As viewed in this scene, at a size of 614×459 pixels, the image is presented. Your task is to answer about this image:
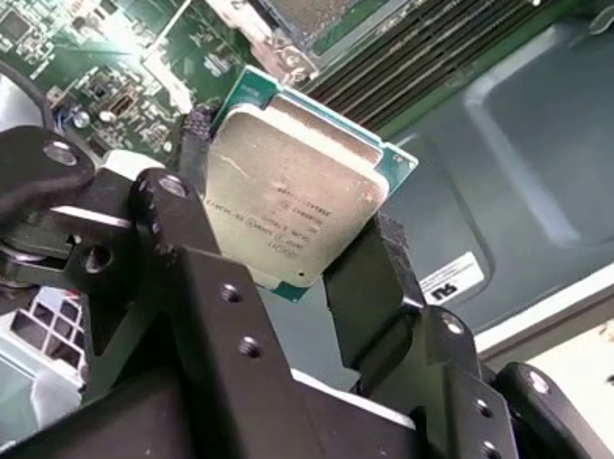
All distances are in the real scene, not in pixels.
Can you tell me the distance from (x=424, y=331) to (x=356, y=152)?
1.89 inches

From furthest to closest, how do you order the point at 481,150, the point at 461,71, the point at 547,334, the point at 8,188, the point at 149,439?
the point at 461,71 > the point at 481,150 > the point at 547,334 > the point at 8,188 > the point at 149,439

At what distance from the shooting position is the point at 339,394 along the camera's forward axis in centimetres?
9.5

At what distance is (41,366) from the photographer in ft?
0.947

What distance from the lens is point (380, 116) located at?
310 millimetres

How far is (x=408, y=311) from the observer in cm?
13.4

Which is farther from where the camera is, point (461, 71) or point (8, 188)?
point (461, 71)

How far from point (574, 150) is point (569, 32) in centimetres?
7.8

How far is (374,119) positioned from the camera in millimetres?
311

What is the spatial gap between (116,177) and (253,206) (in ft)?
0.131

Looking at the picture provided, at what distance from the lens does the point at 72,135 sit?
303 millimetres

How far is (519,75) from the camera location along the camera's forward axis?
0.294 meters

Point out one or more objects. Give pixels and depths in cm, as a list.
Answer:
- cpu (296, 208): 15.0 cm

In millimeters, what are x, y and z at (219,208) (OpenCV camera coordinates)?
(-21, -5, 149)

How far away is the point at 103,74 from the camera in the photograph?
0.287 meters

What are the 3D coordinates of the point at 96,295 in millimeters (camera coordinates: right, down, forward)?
(-38, 12, 107)

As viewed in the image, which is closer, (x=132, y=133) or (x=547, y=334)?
(x=547, y=334)

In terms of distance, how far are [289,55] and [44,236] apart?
0.680 feet
